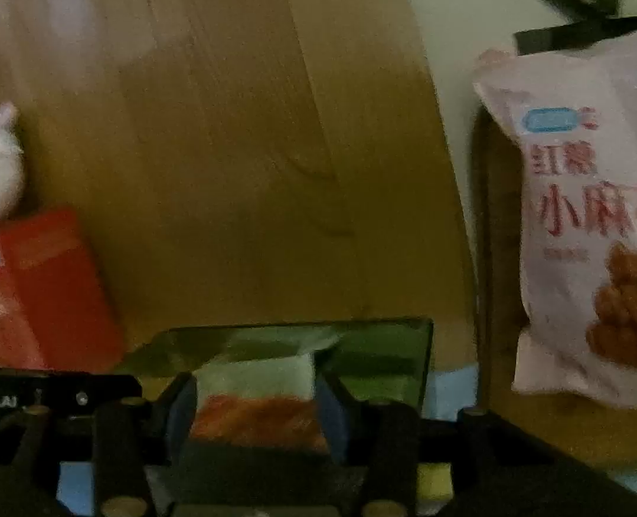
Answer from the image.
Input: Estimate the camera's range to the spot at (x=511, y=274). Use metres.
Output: About 0.278 m.
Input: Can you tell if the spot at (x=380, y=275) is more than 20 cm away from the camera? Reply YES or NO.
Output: YES.
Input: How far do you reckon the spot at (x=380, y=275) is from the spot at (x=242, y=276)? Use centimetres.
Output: About 11.6 cm.
